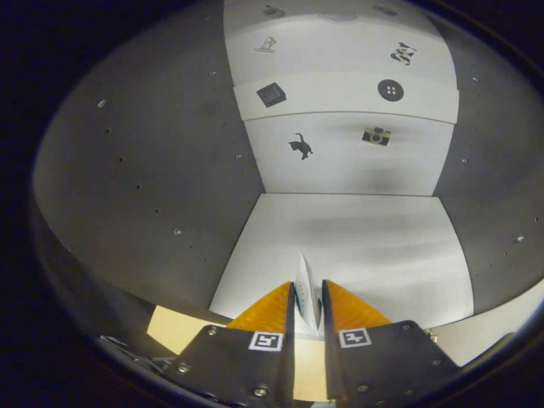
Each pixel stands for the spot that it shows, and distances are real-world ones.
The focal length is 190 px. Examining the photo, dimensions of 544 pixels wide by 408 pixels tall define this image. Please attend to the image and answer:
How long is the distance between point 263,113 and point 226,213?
0.18m

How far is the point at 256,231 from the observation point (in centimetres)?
26.6

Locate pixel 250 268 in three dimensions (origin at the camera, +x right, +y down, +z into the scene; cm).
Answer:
(-3.0, 9.2, 21.8)

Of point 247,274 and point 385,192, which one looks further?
point 385,192

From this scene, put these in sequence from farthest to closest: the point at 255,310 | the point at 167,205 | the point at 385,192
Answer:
1. the point at 385,192
2. the point at 167,205
3. the point at 255,310

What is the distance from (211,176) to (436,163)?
350 millimetres

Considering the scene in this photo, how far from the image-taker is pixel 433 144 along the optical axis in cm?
19.9

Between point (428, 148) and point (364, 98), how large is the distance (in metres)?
0.14

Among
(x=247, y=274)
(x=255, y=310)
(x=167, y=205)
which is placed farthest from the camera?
(x=247, y=274)

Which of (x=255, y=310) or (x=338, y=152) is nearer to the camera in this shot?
(x=255, y=310)

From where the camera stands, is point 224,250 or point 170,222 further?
point 224,250

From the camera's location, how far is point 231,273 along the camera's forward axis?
0.22 meters

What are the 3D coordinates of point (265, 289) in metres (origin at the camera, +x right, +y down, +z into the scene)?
(-0.011, 0.111, 0.190)

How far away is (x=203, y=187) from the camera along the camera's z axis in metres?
0.20

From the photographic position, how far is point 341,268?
0.19 meters

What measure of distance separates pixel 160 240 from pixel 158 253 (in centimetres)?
1.3

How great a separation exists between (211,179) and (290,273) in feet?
0.52

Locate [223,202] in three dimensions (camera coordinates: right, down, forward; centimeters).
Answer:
(-6.4, -0.3, 23.9)

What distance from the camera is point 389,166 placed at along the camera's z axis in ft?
0.85

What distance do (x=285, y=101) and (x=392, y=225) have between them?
0.845 feet

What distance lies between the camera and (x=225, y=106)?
22.2 centimetres

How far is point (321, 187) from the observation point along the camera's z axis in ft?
1.07

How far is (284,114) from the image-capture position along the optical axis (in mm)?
253
